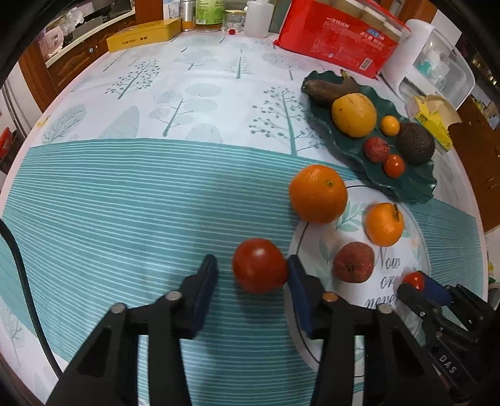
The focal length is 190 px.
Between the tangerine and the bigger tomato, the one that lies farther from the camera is the tangerine.
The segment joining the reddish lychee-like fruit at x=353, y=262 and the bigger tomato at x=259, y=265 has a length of 2.7in.
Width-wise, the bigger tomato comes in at 1.2in.
